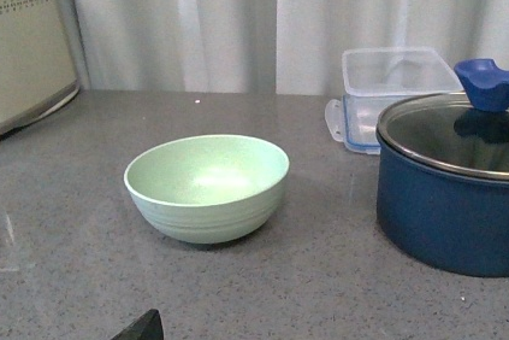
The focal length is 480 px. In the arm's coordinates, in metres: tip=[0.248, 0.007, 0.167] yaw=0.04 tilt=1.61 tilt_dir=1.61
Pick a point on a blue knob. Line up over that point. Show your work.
Blue knob: pixel (497, 81)
Where the gripper would land: below the picture
Error right in the picture: about 0.125 m
Error up in the picture: about 0.267 m
Picture right, in the arm's axes = (cos(yaw), sin(yaw)) = (cos(0.04), sin(0.04)) = (0.999, 0.040)
Picture up, in the arm's axes = (-sin(yaw), cos(yaw)) = (-0.040, 0.999)
Move = error right * picture right + error up * picture up = 0.125 * (0.999, 0.040) + 0.267 * (-0.040, 0.999) = (0.114, 0.272) m
New position = tip + move = (0.248, 0.007) + (0.114, 0.272) = (0.362, 0.279) m
Length of the move = sqrt(0.114^2 + 0.272^2) = 0.295 m
Lined up before the move (within 0.02 m)? 0.295 >= 0.02, so no
